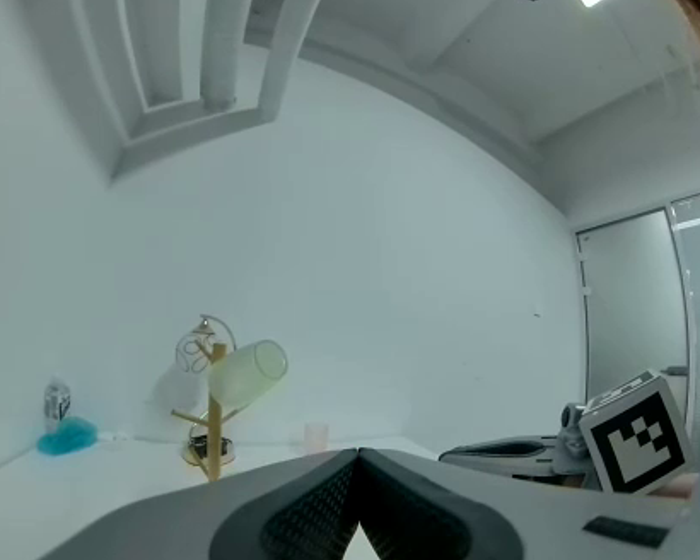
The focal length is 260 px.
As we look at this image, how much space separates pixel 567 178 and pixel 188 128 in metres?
3.134

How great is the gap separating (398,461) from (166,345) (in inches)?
33.42

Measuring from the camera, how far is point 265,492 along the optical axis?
0.063 meters

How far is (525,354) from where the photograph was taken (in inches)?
53.87

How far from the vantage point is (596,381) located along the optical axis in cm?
164.4

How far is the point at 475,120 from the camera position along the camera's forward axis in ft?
6.443

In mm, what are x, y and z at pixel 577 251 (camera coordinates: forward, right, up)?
(2027, 2210, 348)

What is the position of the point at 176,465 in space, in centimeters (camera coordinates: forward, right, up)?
(49.5, -45.9, -45.9)

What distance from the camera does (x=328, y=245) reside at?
3.220ft

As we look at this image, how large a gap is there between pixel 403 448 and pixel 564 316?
183.0 centimetres

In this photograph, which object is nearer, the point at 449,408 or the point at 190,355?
the point at 190,355

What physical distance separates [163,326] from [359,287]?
27.15 inches

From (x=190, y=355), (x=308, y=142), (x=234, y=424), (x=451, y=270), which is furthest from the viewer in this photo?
(x=451, y=270)

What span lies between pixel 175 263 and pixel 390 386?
88.9 cm

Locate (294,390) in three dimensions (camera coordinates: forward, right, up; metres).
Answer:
(0.811, -0.191, -0.368)

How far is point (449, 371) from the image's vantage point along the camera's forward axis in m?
1.091

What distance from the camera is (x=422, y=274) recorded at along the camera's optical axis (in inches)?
44.70

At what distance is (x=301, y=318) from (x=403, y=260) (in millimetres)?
512

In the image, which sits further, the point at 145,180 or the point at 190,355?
the point at 145,180

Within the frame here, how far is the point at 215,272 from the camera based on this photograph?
2.621 feet

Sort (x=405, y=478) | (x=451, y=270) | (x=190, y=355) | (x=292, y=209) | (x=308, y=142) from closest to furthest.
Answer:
1. (x=405, y=478)
2. (x=190, y=355)
3. (x=292, y=209)
4. (x=308, y=142)
5. (x=451, y=270)

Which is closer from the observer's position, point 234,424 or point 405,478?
point 405,478

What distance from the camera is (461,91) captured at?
1.945 meters
